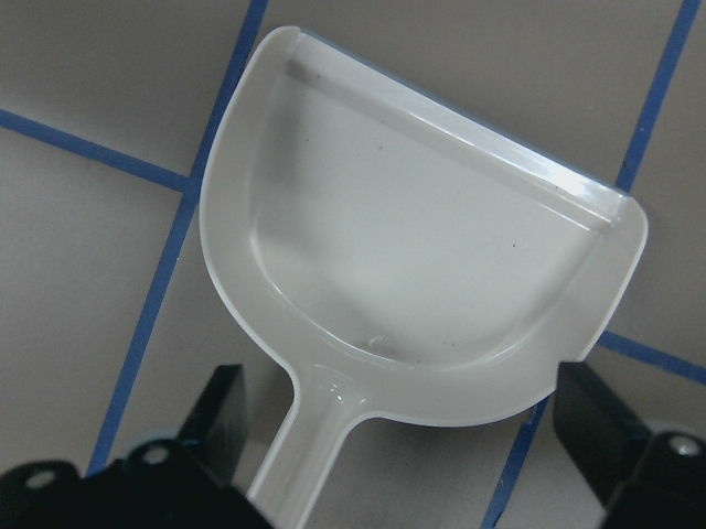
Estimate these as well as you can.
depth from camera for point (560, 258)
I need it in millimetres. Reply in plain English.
The camera sees point (560, 258) at a depth of 302 mm.
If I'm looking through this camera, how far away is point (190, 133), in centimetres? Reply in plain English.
Looking through the camera, point (190, 133) is about 31.0 cm away.
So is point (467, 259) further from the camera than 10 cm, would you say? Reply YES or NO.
YES.
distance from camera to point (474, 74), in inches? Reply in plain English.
The camera sees point (474, 74) at a depth of 12.4 in.
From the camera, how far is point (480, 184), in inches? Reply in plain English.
From where the picture was taken, point (480, 184) is about 12.0 in away.
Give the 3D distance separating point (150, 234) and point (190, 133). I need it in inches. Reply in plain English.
Between point (150, 234) and point (190, 133), the distance is 2.6 in.
